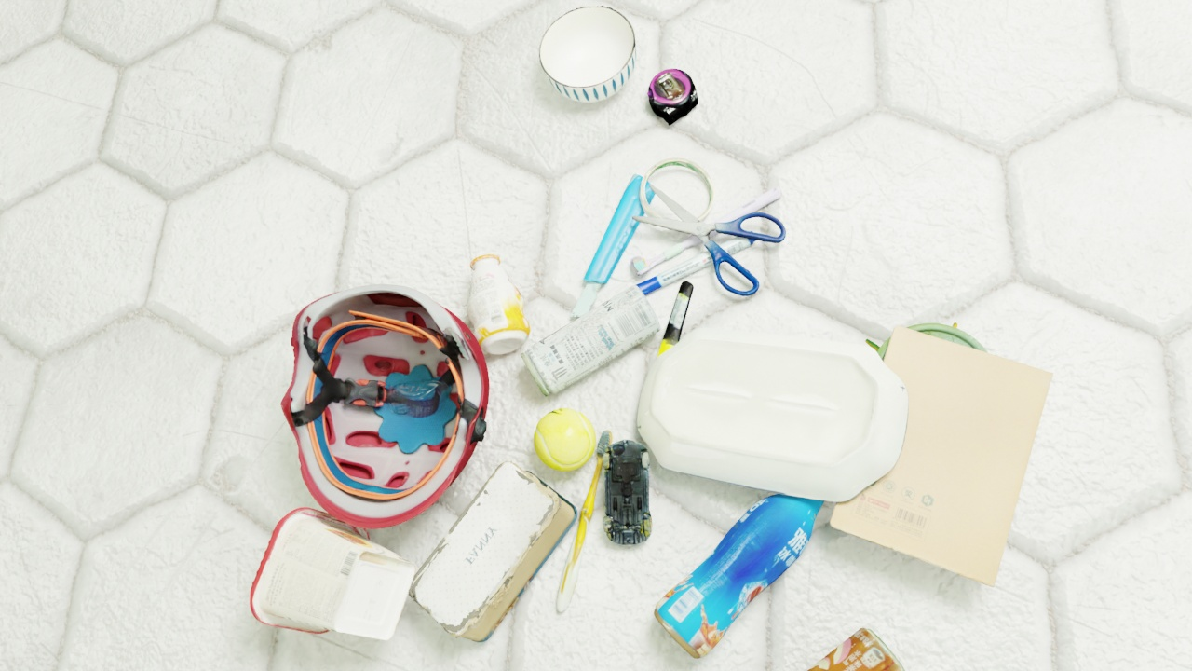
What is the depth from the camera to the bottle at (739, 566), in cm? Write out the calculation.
Edge pixels: (818, 500), (681, 646)
Actual size parallel to the image plane ~ 19.1 cm
Size in the image = sqrt((818 - 681)**2 + (646 - 500)**2) = 200 px
Focal length ~ 850 px
Depth = focal length * actual size / size in the image = 850 * 19.1 / 200 = 81.2 cm
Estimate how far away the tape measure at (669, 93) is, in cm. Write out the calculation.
Edge pixels: (672, 68), (672, 124)
Actual size parallel to the image plane ~ 6.6 cm
Size in the image = 124 - 68 = 56 px
Depth = focal length * actual size / size in the image = 850 * 6.6 / 56 = 100.2 cm
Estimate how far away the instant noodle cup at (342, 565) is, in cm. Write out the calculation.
Edge pixels: (263, 556), (403, 609)
Actual size parallel to the image plane ~ 14.7 cm
Size in the image = sqrt((403 - 263)**2 + (609 - 556)**2) = 150 px
Depth = focal length * actual size / size in the image = 850 * 14.7 / 150 = 83.3 cm
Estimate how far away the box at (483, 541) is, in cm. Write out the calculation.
Edge pixels: (547, 484), (439, 624)
Actual size parallel to the image plane ~ 17.8 cm
Size in the image = sqrt((547 - 439)**2 + (624 - 484)**2) = 177 px
Depth = focal length * actual size / size in the image = 850 * 17.8 / 177 = 85.5 cm
